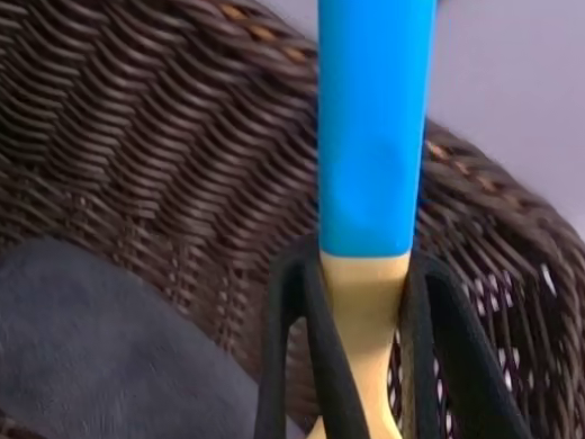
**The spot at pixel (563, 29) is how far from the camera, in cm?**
19.1 cm.

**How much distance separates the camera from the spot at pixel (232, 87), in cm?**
21.3 cm.

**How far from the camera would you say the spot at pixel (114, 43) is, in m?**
0.210 m.

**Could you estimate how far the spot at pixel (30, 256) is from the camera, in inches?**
7.7 in.

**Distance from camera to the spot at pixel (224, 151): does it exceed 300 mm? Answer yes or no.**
No.

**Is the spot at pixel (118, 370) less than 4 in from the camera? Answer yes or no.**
No.

